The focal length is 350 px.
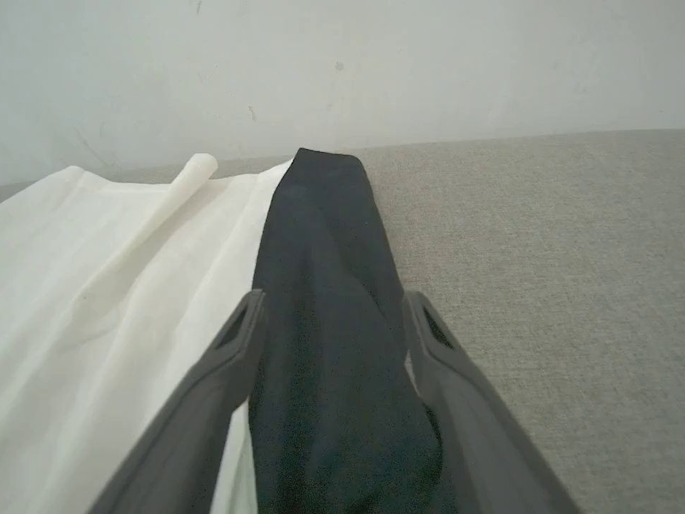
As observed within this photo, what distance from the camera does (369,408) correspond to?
0.149m

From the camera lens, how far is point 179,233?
268 mm

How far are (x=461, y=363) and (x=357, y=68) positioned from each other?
0.448 meters

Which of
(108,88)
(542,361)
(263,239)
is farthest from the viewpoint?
(108,88)

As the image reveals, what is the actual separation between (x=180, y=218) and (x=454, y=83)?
14.87 inches

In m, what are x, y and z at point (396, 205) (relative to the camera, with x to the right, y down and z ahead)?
(0.041, -0.039, 0.274)

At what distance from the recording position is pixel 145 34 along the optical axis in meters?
0.413

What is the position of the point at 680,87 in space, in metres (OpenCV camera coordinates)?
(0.445, -0.223, 0.448)

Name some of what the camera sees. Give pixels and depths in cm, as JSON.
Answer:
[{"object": "pale wall", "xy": [339, 63], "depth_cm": 43.7}]

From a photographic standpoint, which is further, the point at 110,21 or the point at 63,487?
the point at 110,21

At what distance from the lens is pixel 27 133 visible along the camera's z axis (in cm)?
51.6

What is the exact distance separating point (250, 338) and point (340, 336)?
8.6cm

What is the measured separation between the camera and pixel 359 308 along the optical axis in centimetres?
18.0

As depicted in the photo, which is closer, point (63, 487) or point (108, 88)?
point (63, 487)

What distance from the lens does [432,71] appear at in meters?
0.443

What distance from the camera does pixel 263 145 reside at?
1.729ft

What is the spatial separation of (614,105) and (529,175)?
1.019ft

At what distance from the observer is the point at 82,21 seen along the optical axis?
40.1cm
